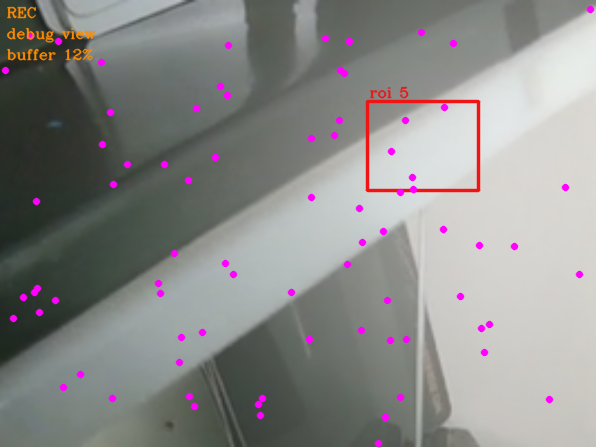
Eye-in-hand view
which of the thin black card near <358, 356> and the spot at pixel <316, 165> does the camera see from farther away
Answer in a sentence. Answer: Looking at the thin black card near <358, 356> and the spot at pixel <316, 165>, the one further back is the thin black card near <358, 356>.
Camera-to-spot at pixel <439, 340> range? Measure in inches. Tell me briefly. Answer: The spot at pixel <439, 340> sits 8.3in from the camera.
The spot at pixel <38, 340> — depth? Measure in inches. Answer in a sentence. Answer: The range from the camera to the spot at pixel <38, 340> is 3.3in.
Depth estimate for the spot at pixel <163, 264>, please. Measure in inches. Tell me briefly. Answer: The spot at pixel <163, 264> sits 3.6in from the camera.
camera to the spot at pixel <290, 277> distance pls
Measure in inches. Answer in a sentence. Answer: In camera coordinates, the spot at pixel <290, 277> has a depth of 4.0in.
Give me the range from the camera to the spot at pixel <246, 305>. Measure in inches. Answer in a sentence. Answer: The range from the camera to the spot at pixel <246, 305> is 3.8in.
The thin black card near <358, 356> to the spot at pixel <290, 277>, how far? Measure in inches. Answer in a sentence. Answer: The 3D distance between the thin black card near <358, 356> and the spot at pixel <290, 277> comes to 4.4in.
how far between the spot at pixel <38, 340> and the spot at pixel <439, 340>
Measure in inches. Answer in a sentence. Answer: The segment joining the spot at pixel <38, 340> and the spot at pixel <439, 340> has a length of 5.6in.
